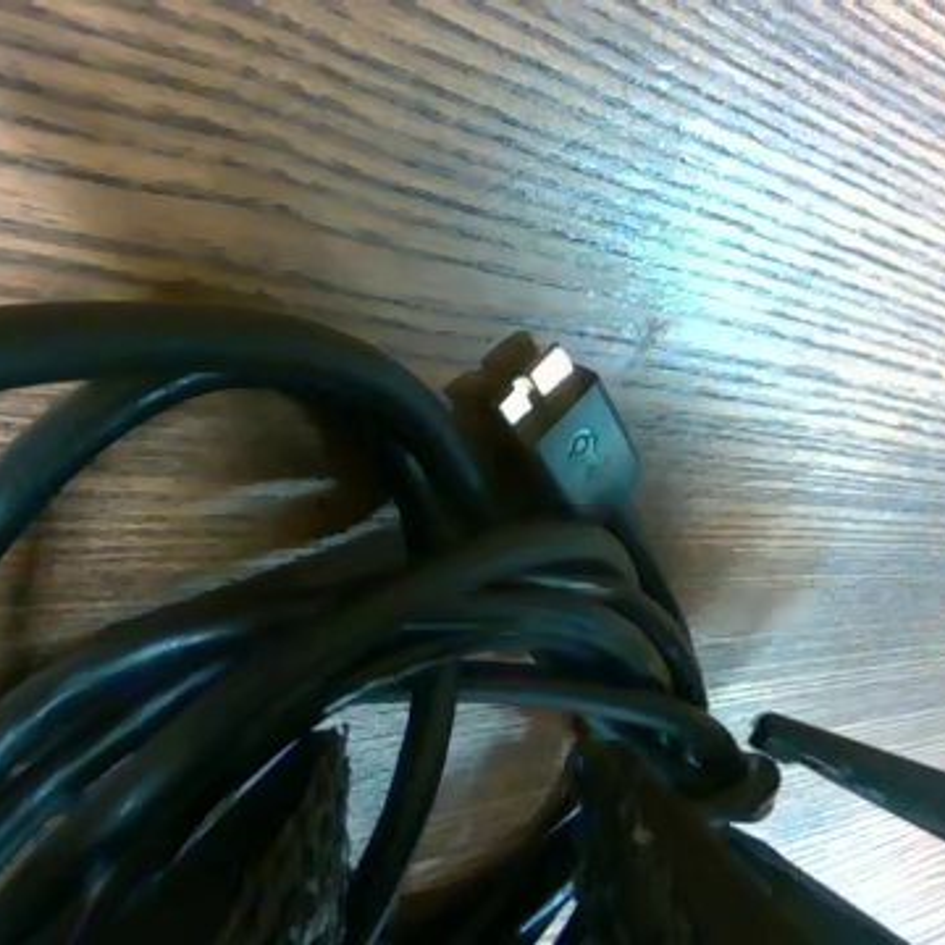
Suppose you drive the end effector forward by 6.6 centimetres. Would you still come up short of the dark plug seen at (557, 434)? no
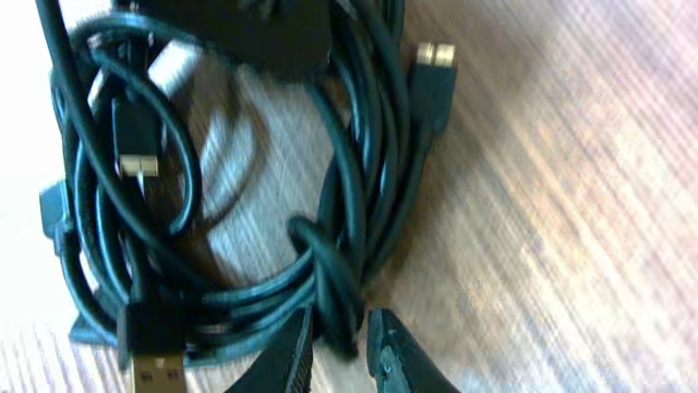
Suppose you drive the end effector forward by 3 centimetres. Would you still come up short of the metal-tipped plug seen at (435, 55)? yes
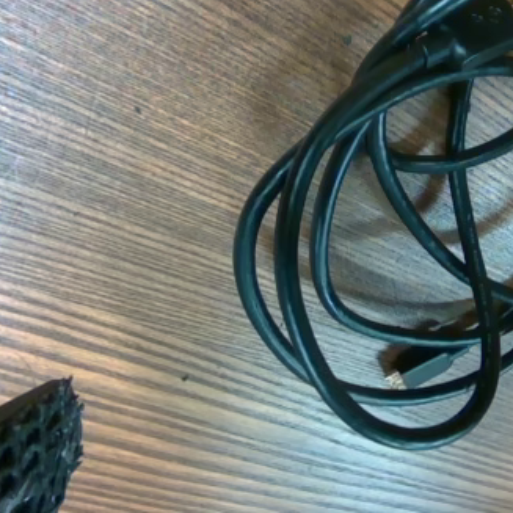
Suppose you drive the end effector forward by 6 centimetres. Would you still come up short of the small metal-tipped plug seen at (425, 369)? yes
